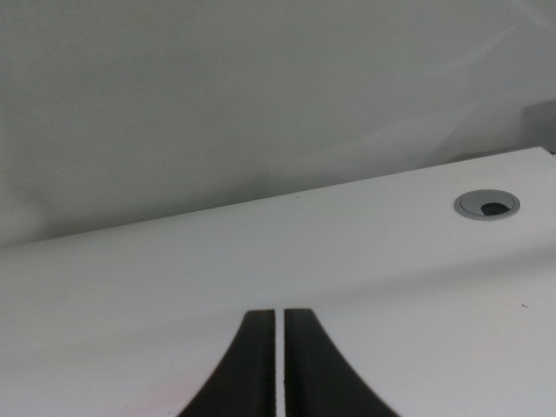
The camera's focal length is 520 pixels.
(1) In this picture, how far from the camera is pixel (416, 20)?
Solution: Depth: 55.1 centimeters.
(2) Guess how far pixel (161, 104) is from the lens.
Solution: Depth: 55.1 centimeters.
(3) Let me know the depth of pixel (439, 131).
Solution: Pixel (439, 131) sits about 61.5 centimeters away.
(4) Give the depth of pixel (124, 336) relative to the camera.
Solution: Somewhere near 42.0 centimeters.
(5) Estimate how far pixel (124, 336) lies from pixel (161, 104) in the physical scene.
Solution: The distance is about 25.1 centimeters.
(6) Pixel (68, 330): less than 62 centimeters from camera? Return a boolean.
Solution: True
